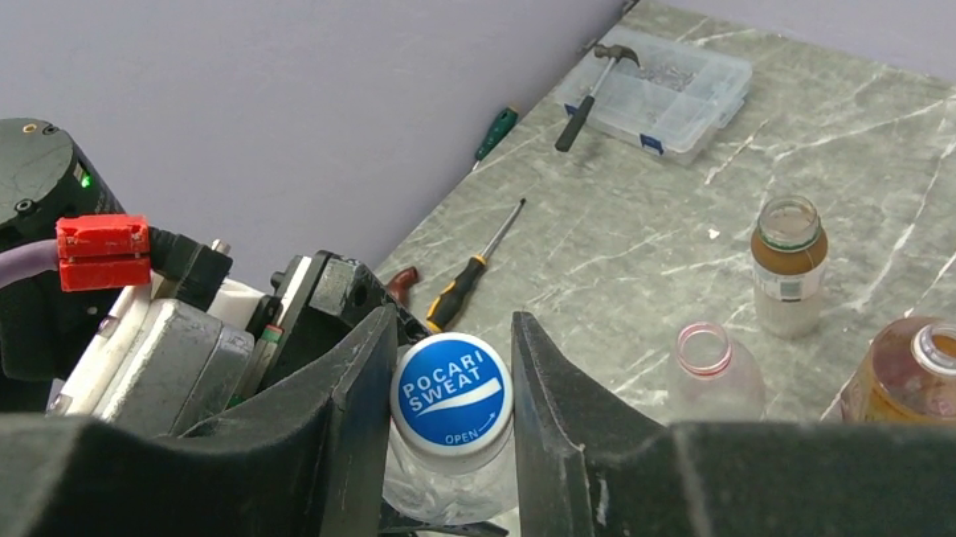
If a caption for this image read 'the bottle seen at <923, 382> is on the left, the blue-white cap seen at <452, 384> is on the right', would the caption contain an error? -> yes
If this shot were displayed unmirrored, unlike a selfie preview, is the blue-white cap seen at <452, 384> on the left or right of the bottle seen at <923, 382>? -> left
